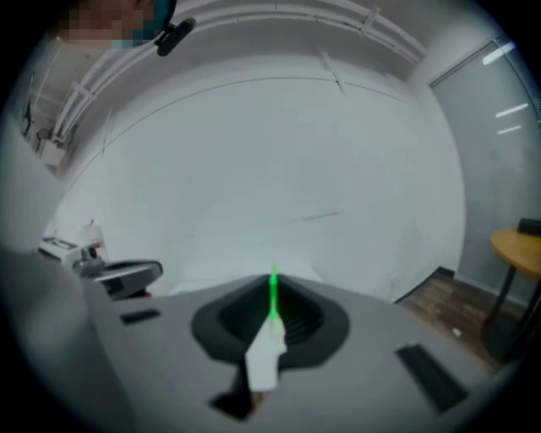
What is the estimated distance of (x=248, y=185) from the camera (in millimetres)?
738

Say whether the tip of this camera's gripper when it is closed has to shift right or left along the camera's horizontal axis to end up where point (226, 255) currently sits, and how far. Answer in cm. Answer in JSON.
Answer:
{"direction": "left", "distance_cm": 27.1}

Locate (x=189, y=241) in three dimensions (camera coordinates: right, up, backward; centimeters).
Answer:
(-52.9, -17.8, -73.2)

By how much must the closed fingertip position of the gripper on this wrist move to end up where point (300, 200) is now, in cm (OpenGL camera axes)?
(17.9, 13.7, -64.6)

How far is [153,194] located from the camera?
0.708 metres

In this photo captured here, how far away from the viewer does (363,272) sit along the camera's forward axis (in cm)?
78.9

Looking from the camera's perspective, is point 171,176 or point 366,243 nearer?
point 171,176

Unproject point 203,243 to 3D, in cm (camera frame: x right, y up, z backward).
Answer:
(-43.1, -18.4, -73.6)

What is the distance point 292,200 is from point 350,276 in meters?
0.700

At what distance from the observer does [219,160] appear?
724mm

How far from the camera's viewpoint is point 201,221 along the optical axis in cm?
73.2

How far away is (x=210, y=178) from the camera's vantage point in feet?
2.380

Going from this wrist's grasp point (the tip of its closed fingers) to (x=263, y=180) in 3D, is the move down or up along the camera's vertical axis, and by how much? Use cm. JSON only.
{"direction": "up", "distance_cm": 25.1}

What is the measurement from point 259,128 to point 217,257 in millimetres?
858

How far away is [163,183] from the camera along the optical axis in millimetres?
710

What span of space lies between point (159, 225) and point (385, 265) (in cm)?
175.0

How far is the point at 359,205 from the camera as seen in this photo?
0.767 metres

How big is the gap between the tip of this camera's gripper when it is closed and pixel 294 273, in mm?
699

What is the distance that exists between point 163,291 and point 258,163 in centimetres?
118.9

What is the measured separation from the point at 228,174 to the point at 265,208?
12.01 inches

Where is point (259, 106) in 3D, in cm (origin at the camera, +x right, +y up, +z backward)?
(-8.7, 73.8, -71.8)

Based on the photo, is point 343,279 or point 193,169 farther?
point 343,279

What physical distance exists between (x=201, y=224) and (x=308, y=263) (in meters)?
0.721

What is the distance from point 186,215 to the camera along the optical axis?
0.725 meters
